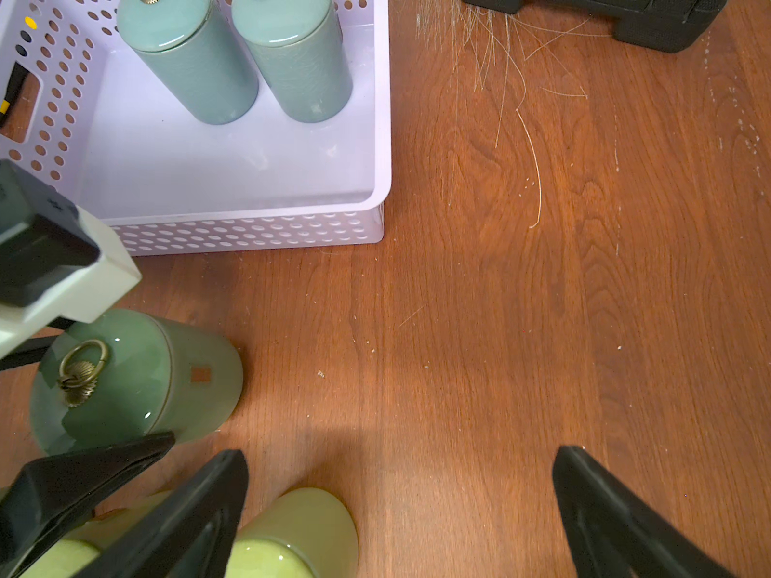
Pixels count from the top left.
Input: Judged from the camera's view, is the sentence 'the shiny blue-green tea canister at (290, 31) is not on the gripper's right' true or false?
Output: true
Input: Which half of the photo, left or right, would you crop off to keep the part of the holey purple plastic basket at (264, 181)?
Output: right
